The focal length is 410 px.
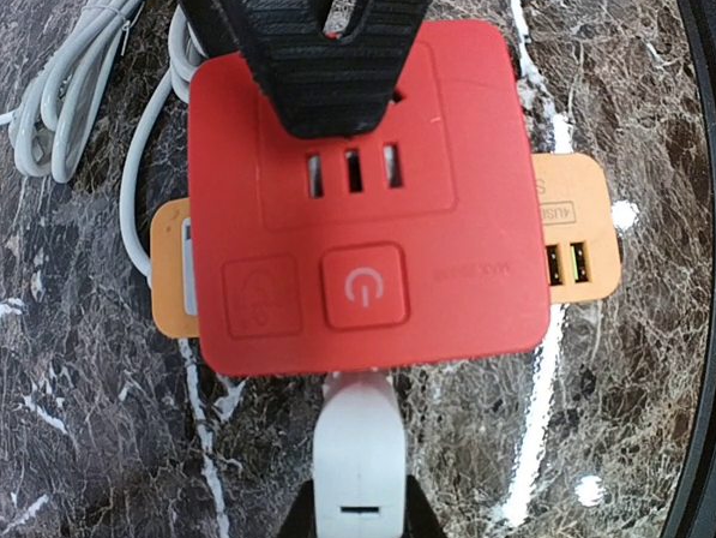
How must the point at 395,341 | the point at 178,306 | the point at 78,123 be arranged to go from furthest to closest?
the point at 78,123, the point at 178,306, the point at 395,341

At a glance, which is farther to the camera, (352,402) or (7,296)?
(7,296)

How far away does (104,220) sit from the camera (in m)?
0.173

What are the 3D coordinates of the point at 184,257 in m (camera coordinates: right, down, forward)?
(-0.059, -0.004, 0.132)

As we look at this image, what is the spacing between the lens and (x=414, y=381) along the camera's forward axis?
0.149 meters

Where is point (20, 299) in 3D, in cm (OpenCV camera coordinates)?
(-18.9, 1.6, 17.7)

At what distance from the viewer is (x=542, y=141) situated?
0.150 meters

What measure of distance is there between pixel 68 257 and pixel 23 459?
5.09 inches

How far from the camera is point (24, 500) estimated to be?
0.549 feet

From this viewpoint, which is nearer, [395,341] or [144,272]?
[395,341]

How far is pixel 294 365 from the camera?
6.4 centimetres

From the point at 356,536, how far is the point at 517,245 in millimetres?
59

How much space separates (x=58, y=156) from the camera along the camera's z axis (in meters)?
0.149

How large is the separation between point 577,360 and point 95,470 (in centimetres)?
22.9

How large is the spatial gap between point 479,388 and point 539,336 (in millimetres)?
93

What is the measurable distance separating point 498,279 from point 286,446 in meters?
0.125

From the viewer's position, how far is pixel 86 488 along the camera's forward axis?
0.162 metres

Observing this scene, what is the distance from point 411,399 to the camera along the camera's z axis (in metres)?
0.148

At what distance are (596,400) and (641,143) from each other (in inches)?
4.34

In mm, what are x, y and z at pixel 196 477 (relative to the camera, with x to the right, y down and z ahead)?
(-71, 91, 155)

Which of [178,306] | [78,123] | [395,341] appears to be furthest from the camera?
[78,123]

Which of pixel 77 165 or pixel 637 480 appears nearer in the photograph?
pixel 637 480

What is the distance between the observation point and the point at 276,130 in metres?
0.066
